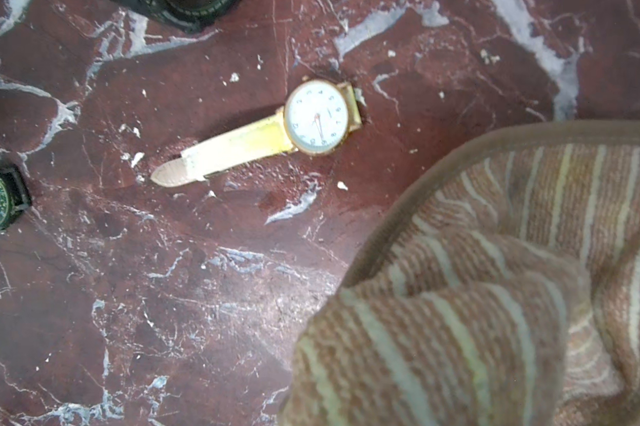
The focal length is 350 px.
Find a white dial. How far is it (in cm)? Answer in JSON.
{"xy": [316, 113], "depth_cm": 15.8}
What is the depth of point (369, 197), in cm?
17.0
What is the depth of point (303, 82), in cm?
16.7
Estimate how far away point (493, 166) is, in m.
0.142
